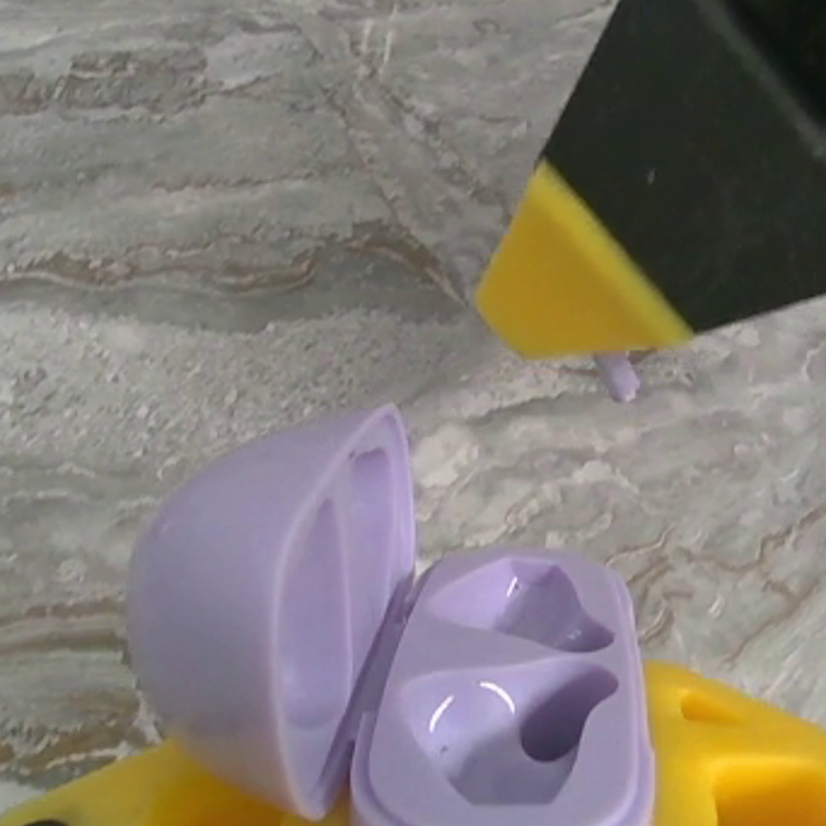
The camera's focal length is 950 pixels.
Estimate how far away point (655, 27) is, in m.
0.12
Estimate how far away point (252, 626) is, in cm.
5.5
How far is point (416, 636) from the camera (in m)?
0.07
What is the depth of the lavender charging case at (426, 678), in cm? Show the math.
Physical span ≈ 3.4 cm
Endpoints: (138, 678), (641, 678)
Span in pixels = 641 − 138 = 503 px
Distance from the camera = focal length × physical span ÷ span in pixels = 950 × 3.4 ÷ 503 = 6.4 cm
